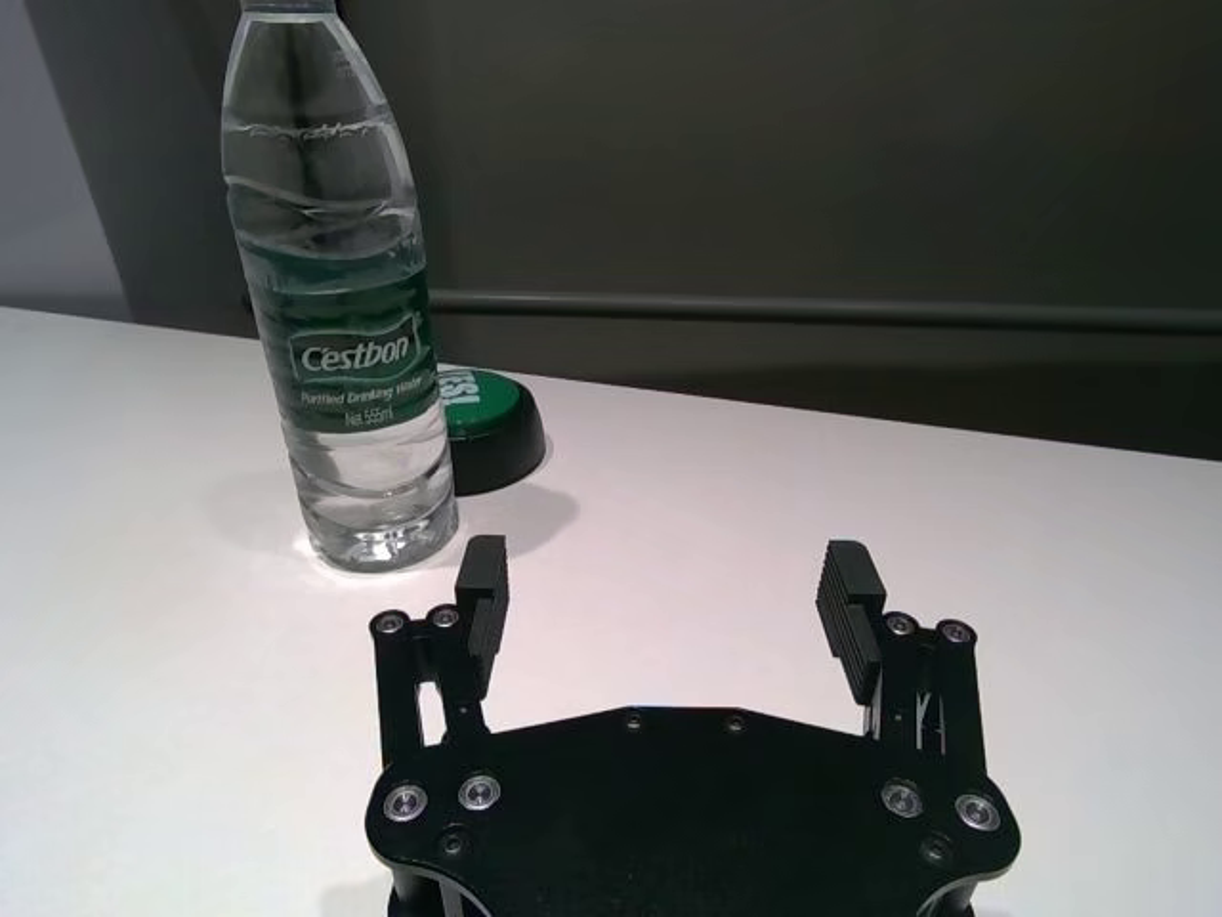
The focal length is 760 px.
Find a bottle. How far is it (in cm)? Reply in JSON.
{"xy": [325, 214], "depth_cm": 23.8}
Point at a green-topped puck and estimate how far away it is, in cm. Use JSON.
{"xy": [499, 444], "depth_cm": 36.3}
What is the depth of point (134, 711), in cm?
24.6
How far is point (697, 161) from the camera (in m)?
0.81
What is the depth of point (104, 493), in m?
0.36
